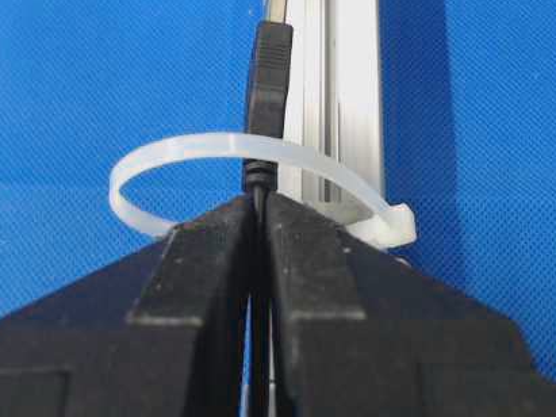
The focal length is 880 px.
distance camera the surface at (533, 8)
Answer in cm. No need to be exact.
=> about 25 cm
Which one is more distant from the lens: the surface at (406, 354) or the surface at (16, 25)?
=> the surface at (16, 25)
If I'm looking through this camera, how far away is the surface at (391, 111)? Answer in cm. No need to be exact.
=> about 24 cm
